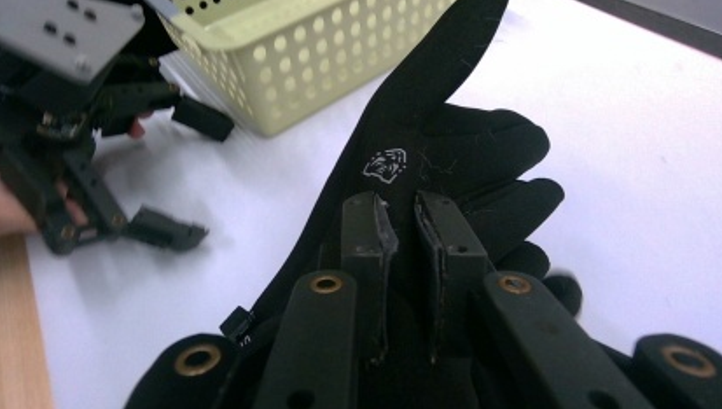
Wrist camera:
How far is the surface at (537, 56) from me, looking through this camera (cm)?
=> 32.2 cm
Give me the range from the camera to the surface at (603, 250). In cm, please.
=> 21.8 cm
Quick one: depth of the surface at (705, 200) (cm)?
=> 23.2 cm
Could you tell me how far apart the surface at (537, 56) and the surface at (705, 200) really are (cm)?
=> 16.5 cm
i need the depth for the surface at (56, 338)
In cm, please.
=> 20.9 cm
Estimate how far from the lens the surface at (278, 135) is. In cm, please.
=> 28.9 cm
